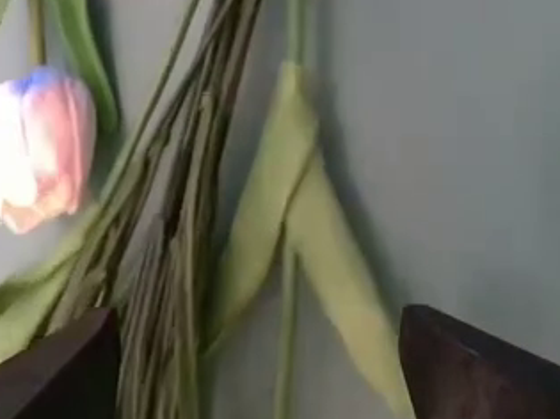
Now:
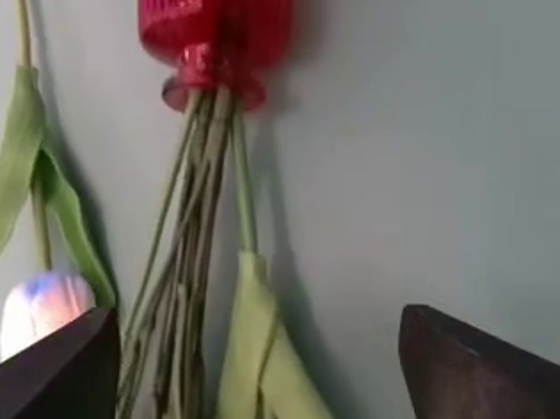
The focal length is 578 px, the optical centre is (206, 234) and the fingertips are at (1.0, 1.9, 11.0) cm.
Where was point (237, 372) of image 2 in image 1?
[260, 200]
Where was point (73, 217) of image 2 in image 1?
[75, 6]
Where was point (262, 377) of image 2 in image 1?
[288, 209]
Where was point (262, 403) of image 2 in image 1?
[284, 238]
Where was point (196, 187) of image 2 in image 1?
out of view
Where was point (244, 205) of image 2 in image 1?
[294, 3]
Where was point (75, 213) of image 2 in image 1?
[77, 1]
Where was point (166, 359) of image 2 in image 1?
[179, 177]
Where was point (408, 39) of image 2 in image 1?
out of view
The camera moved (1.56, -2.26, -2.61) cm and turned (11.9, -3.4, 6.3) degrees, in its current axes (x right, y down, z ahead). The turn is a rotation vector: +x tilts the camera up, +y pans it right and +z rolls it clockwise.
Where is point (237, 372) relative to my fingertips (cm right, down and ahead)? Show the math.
Match in image 1: (260, 200)
Lens distortion: small
Corrected for the turn = (260, 200) rotated by (-11.9, 3.4, -6.3) degrees = (298, 313)
Disparity in x = 298 - 237 = 61 px
Pixels from centre = 298 - 206 = 92 px
Depth = (focal length * move right - pixels from centre * move ahead) / disparity = (578 * 1.56 - 92 * (-2.61)) / 61 = (901.68 - (-240.12)) / 61 = 1141.8 / 61 = 18.7 cm
Right of the camera = (x - centre x) * depth / focal length = (237 - 206) * 18.7 / 578 = 1.0 cm
Down from the camera = (y - centre y) * depth / focal length = (372 - 234) * 18.7 / 578 = 4.5 cm
Offset = (right, down, depth) - fingertips = (1.0, 4.5, 18.7) - (1.0, 1.9, 11.0) = (0.0, 2.6, 7.7) cm
Between the fingers? no
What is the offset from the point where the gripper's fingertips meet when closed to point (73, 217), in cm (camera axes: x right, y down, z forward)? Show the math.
Match in image 1: (75, 6)
Lens distortion: small
Corrected for the turn = (75, 6) rotated by (-11.9, 3.4, -6.3) degrees = (101, 150)
Disparity in y = 150 - 217 = -67 px
Pixels from centre = 150 - 234 = -84 px
Depth = (focal length * move down - pixels from centre * move ahead) / disparity = (578 * (-2.26) - (-84) * (-2.61)) / (-67) = (-1306.28 - 219.24) / (-67) = -1525.52 / (-67) = 22.8 cm
Right of the camera = (x - centre x) * depth / focal length = (73 - 206) * 22.8 / 578 = -5.2 cm
Down from the camera = (y - centre y) * depth / focal length = (217 - 234) * 22.8 / 578 = -0.7 cm
Offset = (right, down, depth) - fingertips = (-5.2, -0.7, 22.8) - (1.0, 1.9, 11.0) = (-6.2, -2.6, 11.8) cm
Between the fingers? no
